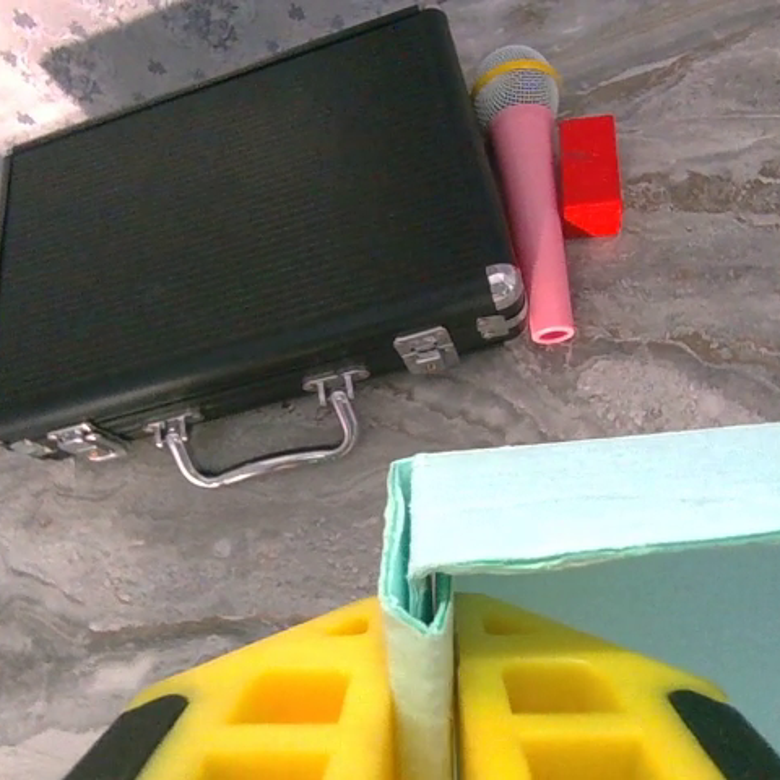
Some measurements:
So, the handle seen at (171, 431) or the pink microphone, which would you say is closer to the gripper's fingertips?
the handle

Which way must the red block seen at (590, 171) move to be centred horizontally in the photo, right or left?
left

Ignoring horizontal offset, is the red block seen at (590, 171) down or up from the handle in the frame?
up

